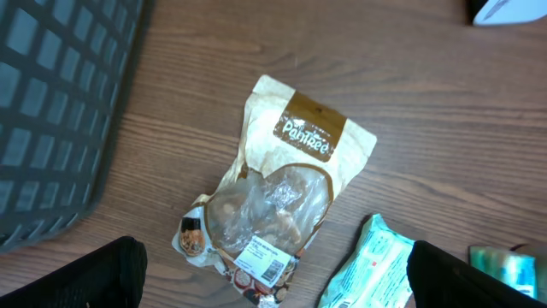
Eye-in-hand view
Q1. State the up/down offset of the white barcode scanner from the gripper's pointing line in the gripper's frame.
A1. Around 0.077 m up, I think.

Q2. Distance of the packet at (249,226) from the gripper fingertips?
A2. I'd put it at 0.189 m.

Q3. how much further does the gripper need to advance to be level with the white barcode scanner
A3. 0.297 m ahead.

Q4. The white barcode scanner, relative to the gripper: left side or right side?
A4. Right, I think.

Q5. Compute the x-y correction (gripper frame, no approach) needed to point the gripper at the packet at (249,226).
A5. Move the gripper 0.024 m left and 0.115 m down.

